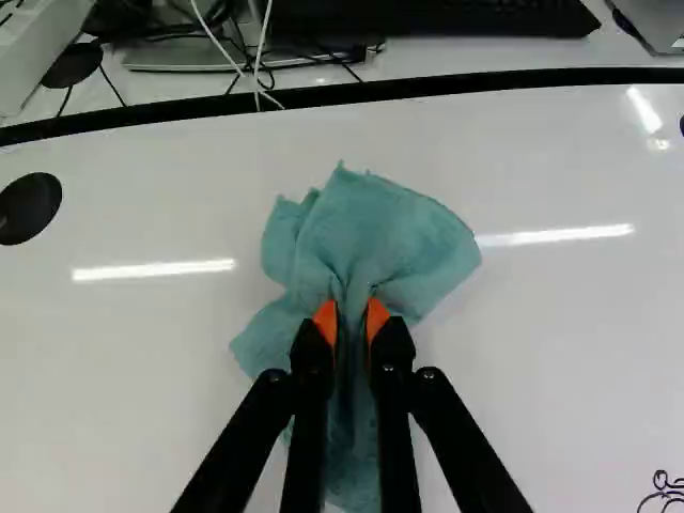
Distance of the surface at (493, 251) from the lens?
25.4 cm
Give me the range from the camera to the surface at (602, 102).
31.5 cm
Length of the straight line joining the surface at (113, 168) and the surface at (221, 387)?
27.3 cm
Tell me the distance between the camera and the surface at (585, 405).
21.3 cm
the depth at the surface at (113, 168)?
28.2 cm
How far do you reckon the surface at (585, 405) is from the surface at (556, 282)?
10.8 cm
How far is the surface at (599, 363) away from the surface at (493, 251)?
13.3 cm
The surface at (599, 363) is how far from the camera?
22.3 cm
